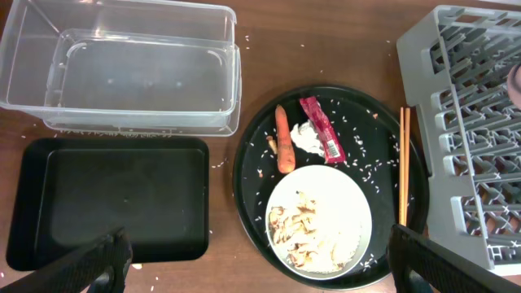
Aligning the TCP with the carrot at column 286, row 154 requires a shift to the right.
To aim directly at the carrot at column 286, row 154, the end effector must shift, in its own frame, down.
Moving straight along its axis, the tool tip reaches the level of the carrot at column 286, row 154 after 33.2cm.
